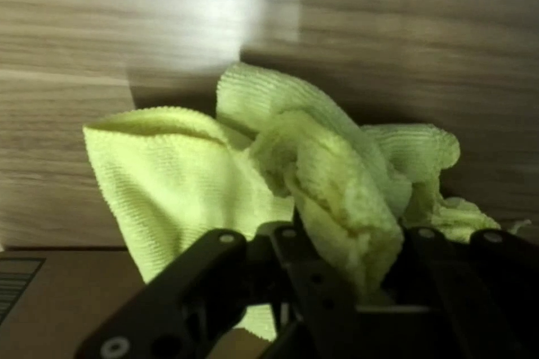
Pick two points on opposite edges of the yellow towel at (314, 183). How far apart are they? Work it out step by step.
Physical span ≈ 14.0 cm
Edges: (90, 162), (440, 195)
Apparent span = √((440 - 90)² + (195 - 162)²) = 352 px
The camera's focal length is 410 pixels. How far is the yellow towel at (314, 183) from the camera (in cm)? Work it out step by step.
Distance = focal length · physical span / apparent span = 410 · 14.0 / 352 = 16.3 cm
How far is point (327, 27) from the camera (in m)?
0.153
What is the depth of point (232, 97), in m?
0.152
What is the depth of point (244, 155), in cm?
14.5
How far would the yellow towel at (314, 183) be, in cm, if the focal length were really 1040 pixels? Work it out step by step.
Distance = focal length · physical span / apparent span = 1040 · 14.0 / 352 = 41.4 cm
